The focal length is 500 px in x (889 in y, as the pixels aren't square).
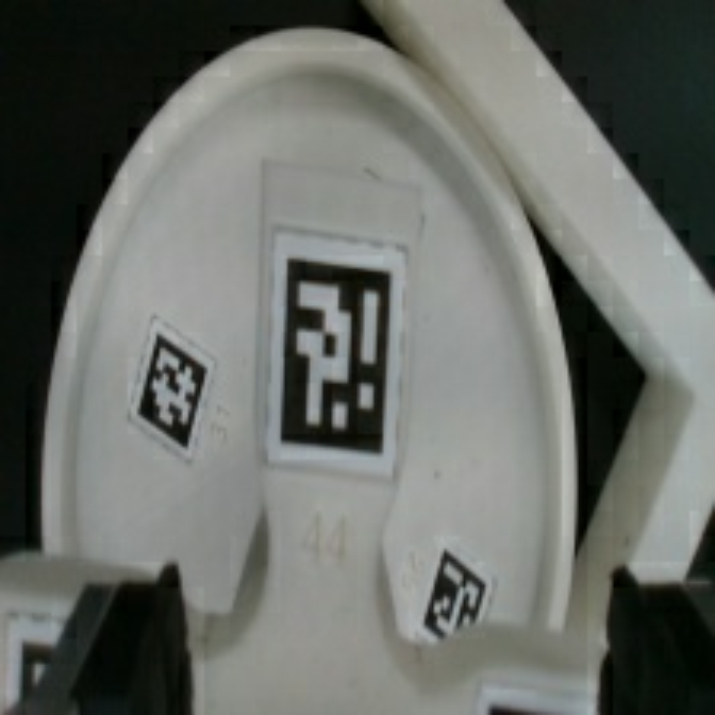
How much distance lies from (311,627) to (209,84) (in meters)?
0.125

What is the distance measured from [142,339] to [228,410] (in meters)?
0.036

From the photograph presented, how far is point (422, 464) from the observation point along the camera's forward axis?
207 mm

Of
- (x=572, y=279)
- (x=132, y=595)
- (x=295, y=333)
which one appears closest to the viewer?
(x=132, y=595)

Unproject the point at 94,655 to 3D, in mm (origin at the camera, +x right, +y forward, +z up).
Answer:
(-36, 67, -23)

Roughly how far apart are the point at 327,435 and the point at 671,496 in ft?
0.514

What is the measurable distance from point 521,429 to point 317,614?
13.2cm

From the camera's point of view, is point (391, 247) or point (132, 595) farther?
point (391, 247)

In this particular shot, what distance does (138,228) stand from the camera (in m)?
0.193

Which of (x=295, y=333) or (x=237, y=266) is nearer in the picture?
(x=295, y=333)

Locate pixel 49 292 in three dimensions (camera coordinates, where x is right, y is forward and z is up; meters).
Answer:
(-0.121, 0.196, 0.013)

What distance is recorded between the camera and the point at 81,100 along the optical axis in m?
0.192

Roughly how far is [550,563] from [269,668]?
0.143 metres

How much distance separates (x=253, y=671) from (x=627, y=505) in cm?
16.5

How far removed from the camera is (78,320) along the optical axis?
185mm

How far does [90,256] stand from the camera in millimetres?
183

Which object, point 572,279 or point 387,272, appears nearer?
point 387,272

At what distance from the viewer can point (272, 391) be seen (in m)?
0.095

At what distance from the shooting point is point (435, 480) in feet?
0.683

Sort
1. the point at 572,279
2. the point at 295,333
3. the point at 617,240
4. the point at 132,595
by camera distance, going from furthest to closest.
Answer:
1. the point at 572,279
2. the point at 617,240
3. the point at 295,333
4. the point at 132,595

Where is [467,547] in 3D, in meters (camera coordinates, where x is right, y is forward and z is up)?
(0.044, 0.211, -0.046)

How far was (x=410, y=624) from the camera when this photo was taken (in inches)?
8.31

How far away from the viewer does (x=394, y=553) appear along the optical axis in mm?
209
